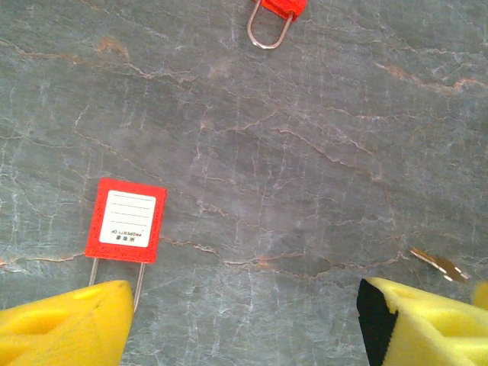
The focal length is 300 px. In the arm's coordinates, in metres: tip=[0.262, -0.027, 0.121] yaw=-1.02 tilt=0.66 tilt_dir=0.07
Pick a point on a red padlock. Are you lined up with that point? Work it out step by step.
Red padlock: at (293, 11)
Where the gripper would land if it went straight down: (188, 256)
Gap right in the picture ~ 0.077 m
Gap up in the picture ~ 0.184 m
Picture right, in the arm's axes = (cos(yaw), sin(yaw)) = (cos(-1.02), sin(-1.02)) = (0.523, -0.852)
Picture up, in the arm's axes = (-sin(yaw), cos(yaw)) = (0.852, 0.523)
Move = gap right * picture right + gap up * picture up = 0.077 * (0.523, -0.852) + 0.184 * (0.852, 0.523) = (0.197, 0.031) m
Goal = tip + move = (0.262, -0.027) + (0.197, 0.031) = (0.459, 0.004) m
Distance to move = sqrt(0.197**2 + 0.031**2) = 0.199 m
Lined up (within 0.02 m)? 0.199 >= 0.02, so no
